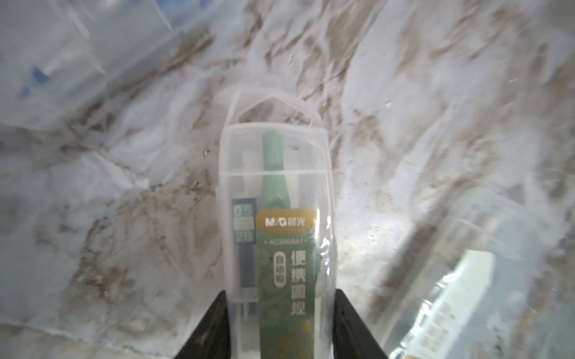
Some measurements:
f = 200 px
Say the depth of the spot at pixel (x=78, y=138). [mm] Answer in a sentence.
The range from the camera to the spot at pixel (x=78, y=138) is 96 mm.
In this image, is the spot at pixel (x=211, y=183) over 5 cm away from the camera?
yes
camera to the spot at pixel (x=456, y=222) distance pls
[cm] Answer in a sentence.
The spot at pixel (x=456, y=222) is at a depth of 11.7 cm.
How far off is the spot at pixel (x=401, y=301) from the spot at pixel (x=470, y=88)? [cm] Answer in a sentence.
Measured in 3D, the distance from the spot at pixel (x=470, y=88) to the spot at pixel (x=401, y=301) is 11.7 cm.
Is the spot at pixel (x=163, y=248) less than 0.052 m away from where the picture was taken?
no
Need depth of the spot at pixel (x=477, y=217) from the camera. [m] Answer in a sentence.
From where the picture was taken, the spot at pixel (x=477, y=217) is about 0.118 m away.
